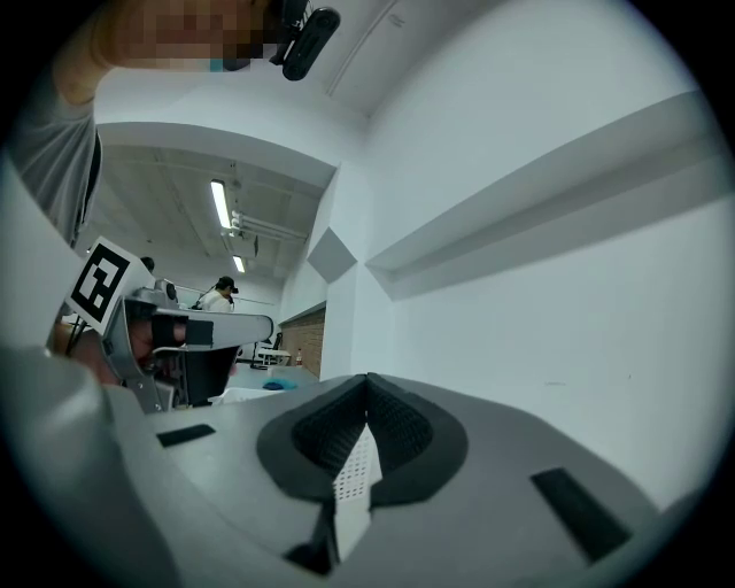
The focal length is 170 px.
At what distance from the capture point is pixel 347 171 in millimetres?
837

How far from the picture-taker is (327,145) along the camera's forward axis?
2.985ft

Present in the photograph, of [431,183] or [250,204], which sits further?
[250,204]

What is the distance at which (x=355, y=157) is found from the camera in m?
0.991

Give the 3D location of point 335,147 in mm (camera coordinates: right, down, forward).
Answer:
(-213, -947, 938)

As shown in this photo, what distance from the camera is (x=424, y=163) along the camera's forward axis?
0.503 meters

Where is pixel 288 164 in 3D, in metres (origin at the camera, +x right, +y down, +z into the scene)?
(-0.485, -0.774, 0.865)

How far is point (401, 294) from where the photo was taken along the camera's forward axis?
2.439 ft

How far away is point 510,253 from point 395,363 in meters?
0.569

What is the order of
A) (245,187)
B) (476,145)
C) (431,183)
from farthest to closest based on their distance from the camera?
(245,187)
(431,183)
(476,145)

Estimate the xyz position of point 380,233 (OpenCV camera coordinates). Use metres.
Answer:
(0.050, -0.230, 0.670)

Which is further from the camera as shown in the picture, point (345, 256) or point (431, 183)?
point (345, 256)

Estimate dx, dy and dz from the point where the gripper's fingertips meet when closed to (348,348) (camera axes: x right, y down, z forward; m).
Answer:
(-0.070, 0.172, 0.550)

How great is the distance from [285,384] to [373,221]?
1.174 metres

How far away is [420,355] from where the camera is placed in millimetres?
587

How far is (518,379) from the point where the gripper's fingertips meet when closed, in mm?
445

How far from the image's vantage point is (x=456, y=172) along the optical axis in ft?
1.263

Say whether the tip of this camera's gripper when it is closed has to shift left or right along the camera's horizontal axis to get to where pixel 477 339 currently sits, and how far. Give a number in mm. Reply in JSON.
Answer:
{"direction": "right", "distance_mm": 312}

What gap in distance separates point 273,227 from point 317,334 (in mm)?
1928

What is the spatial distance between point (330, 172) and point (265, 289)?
15.877 ft

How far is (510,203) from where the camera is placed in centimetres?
34.1

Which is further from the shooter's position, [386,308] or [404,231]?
[386,308]

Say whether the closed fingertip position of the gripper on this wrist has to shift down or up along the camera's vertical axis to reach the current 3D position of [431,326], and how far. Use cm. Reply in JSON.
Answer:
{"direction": "down", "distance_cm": 7.1}

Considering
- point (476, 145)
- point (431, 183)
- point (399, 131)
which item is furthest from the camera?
point (399, 131)

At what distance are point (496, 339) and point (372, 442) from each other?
1.267 feet

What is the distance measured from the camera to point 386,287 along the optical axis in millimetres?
777

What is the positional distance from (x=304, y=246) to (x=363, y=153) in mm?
2004
